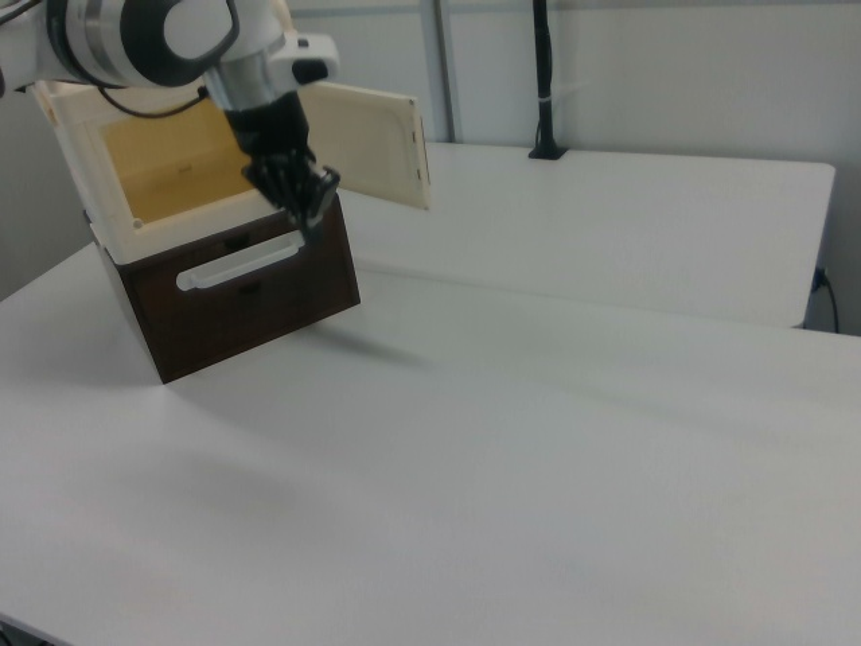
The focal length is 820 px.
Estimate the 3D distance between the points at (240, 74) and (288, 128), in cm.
7.3
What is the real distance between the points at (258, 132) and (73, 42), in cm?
18.1
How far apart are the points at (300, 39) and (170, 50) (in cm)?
16.4
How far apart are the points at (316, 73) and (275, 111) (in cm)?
5.5
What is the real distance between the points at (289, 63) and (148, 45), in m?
0.147
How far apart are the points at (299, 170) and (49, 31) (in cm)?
25.3
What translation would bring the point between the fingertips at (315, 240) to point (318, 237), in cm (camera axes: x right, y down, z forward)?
0.6, -0.1, -1.9
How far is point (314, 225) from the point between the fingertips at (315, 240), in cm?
3.1
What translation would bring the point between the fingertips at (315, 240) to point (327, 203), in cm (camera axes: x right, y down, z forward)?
1.9, -3.4, -4.5
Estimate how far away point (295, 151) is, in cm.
82.1
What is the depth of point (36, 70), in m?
0.700
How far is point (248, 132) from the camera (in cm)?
80.0
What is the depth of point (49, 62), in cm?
70.8
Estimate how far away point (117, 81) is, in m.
0.700
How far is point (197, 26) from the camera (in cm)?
67.2
